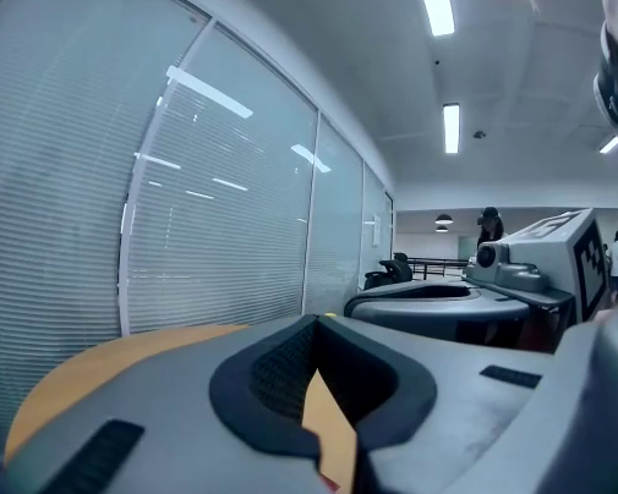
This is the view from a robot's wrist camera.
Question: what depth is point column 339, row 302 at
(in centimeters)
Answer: 184.8

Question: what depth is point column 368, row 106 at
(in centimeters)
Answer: 236.3

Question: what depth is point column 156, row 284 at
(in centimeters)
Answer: 63.8

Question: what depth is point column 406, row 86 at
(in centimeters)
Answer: 181.6

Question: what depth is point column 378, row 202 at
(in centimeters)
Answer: 280.6

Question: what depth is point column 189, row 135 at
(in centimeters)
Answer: 66.4

